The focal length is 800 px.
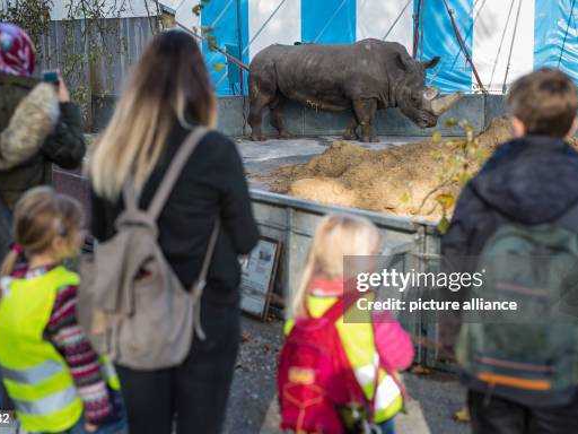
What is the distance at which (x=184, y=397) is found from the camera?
225 centimetres

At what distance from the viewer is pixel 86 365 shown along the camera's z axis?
2492mm

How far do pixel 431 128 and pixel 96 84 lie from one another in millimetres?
5087

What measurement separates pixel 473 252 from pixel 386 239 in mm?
1861

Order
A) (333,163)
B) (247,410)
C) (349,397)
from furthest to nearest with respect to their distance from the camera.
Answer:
(333,163) > (247,410) > (349,397)

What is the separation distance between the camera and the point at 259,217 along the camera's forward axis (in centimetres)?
485

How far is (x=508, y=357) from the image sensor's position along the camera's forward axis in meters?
2.06

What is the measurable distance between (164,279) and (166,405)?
0.39m

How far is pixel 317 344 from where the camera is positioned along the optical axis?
239cm

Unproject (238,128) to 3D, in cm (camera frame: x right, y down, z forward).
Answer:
(-80, -141, 1269)

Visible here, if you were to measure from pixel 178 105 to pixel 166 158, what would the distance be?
149mm

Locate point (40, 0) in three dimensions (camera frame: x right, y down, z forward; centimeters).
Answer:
(-280, -244, 896)

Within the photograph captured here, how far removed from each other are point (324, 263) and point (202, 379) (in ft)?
1.67

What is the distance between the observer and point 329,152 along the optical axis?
7801 mm

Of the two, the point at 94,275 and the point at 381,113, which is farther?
the point at 381,113

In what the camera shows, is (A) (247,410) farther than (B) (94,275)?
Yes

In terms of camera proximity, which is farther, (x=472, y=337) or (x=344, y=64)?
(x=344, y=64)

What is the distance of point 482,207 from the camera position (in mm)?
2138

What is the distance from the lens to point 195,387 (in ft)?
7.32

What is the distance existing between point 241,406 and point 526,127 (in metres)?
2.09

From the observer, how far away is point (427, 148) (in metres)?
6.99

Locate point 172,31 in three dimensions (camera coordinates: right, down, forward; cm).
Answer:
(-34, -53, 229)

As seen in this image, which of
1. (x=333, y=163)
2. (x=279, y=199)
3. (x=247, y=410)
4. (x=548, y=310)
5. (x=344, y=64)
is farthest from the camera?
(x=344, y=64)
